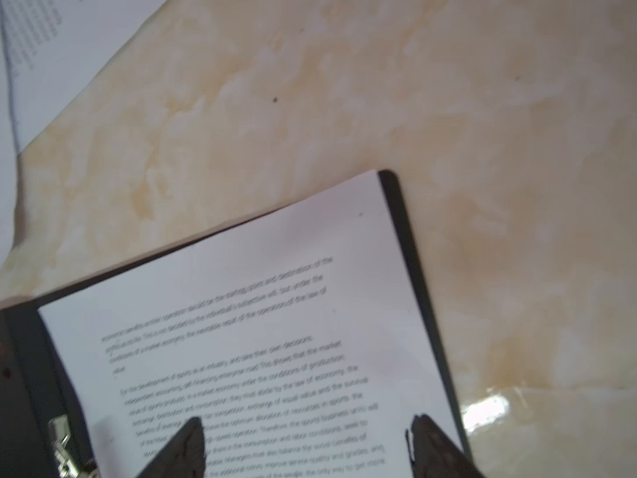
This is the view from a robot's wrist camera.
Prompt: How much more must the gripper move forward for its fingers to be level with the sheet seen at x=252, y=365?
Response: 2.2in.

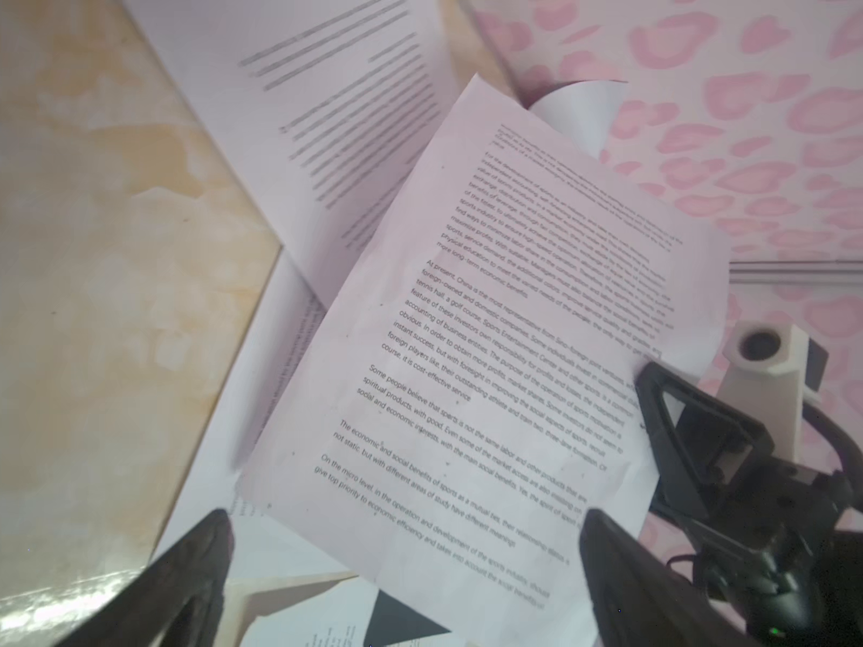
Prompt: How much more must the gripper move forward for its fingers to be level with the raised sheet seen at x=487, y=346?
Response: 4.6in.

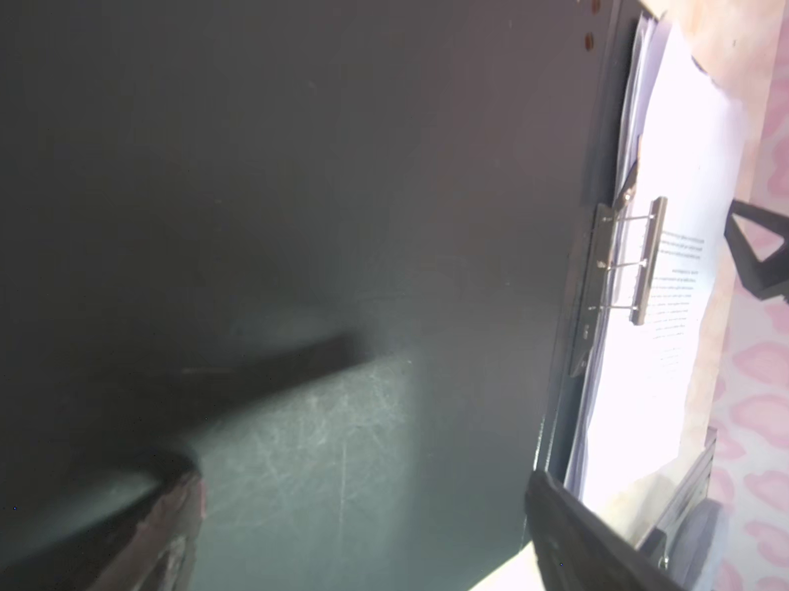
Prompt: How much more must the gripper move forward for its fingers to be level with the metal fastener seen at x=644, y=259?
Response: 4.8in.

